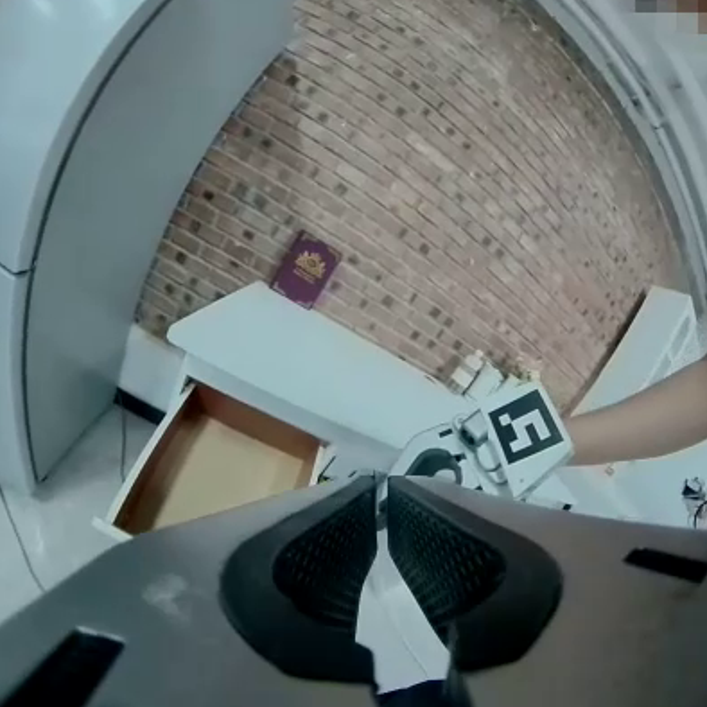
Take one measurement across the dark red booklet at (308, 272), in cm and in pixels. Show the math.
Physical size ≈ 15.4 cm
Endpoints: (285, 258), (326, 282)
Apparent size = √((326 − 285)² + (282 − 258)²) = 48 px
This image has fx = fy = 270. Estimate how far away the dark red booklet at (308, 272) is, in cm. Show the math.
Depth = focal length × physical size / apparent size = 270 × 15.4 / 48 = 86.6 cm
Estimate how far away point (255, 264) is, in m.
0.861
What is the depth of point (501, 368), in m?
1.220
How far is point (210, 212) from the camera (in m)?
0.768
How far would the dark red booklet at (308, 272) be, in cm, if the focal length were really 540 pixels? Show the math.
Depth = focal length × physical size / apparent size = 540 × 15.4 / 48 = 173.2 cm
